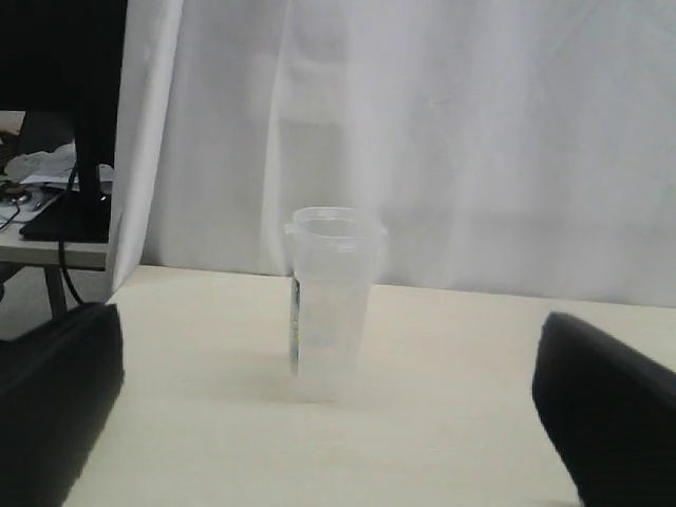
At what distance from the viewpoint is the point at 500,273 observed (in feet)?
2.403

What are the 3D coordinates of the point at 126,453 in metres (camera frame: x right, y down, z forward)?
(-0.162, 0.173, 0.405)

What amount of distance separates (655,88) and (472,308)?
35.3 centimetres

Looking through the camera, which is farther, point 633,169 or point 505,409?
point 633,169

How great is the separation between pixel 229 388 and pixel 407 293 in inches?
11.86

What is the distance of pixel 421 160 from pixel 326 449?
1.241 feet

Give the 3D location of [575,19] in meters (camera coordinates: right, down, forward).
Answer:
(0.280, -0.245, 0.614)

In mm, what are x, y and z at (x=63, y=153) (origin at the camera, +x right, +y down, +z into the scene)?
(-518, -145, 1000)

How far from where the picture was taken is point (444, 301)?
699 mm

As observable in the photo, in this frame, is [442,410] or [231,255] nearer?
[442,410]

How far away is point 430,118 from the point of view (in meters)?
0.646

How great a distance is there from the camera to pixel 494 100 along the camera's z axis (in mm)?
644

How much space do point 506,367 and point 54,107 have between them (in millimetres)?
692

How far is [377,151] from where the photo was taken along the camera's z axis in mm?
656

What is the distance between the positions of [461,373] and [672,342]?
0.310 m

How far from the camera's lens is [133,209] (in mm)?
646

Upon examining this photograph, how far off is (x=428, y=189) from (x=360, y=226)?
0.228 m

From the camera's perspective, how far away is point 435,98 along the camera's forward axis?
638mm

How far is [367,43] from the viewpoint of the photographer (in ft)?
1.975

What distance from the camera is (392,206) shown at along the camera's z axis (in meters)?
0.689

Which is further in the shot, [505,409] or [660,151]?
[660,151]
